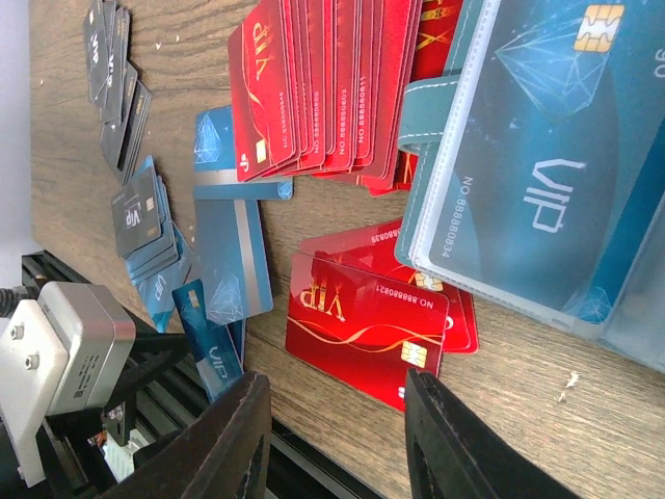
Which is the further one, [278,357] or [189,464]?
[278,357]

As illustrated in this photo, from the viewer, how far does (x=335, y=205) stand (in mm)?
189

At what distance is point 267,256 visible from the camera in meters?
0.22

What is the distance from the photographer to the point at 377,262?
0.567ft

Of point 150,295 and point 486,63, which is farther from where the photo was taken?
point 150,295

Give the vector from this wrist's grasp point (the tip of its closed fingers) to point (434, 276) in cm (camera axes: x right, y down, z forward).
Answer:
(3.4, -2.5, 4.5)

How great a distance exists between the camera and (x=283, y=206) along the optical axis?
213 millimetres

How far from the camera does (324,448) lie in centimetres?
20.3

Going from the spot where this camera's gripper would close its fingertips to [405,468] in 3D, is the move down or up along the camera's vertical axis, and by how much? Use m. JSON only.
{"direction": "down", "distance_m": 0.059}

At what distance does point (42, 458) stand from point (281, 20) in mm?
222

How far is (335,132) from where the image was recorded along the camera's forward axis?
17.4 centimetres

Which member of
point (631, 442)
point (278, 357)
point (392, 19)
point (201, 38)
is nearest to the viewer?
point (631, 442)

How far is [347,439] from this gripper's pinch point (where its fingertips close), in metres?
0.11

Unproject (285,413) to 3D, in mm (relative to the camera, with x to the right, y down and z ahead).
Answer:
(-25, 90, 222)

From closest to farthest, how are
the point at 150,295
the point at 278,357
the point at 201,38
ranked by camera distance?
the point at 278,357 < the point at 201,38 < the point at 150,295

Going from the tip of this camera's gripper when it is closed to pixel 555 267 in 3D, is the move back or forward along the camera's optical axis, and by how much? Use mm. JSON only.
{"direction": "forward", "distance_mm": 21}

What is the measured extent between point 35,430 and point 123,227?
0.677 ft

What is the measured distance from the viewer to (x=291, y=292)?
21.0 centimetres

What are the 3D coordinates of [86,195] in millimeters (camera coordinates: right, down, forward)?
(-245, -54, 404)

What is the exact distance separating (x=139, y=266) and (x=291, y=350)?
18.0 centimetres

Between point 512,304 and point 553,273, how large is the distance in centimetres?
1.5

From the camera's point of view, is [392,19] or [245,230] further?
[245,230]

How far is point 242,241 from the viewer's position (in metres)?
0.23

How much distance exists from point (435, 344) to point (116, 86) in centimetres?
32.6

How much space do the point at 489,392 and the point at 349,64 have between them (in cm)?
13.9

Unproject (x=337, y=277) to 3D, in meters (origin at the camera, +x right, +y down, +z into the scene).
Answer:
(0.003, 0.013, 0.188)

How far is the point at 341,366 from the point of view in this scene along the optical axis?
190mm
